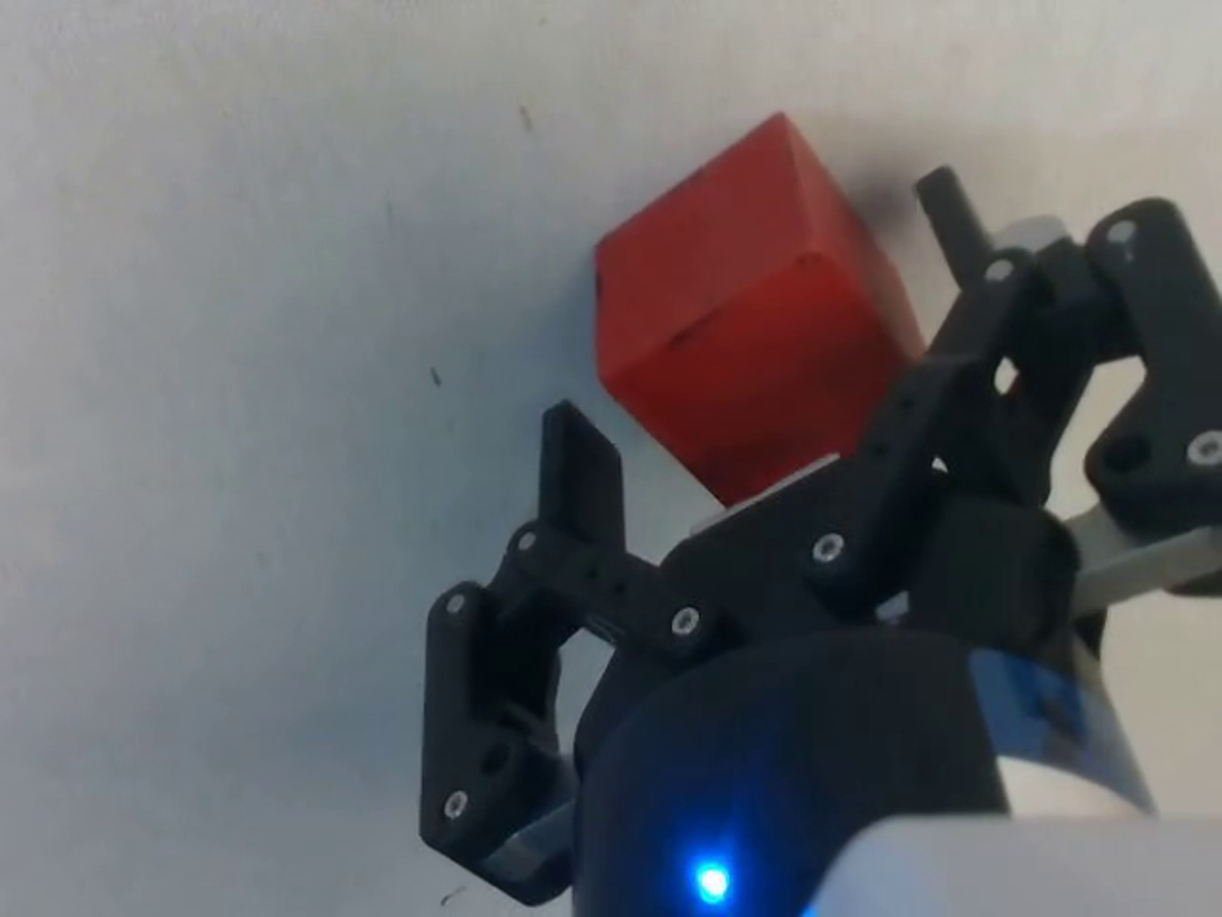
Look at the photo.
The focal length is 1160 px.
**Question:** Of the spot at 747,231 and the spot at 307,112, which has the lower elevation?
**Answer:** The spot at 307,112

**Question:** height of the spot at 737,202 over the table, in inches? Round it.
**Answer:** Approximately 1 inch

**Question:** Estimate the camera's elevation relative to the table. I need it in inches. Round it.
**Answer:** Approximately 9 inches

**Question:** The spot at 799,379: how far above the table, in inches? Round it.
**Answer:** Approximately 2 inches

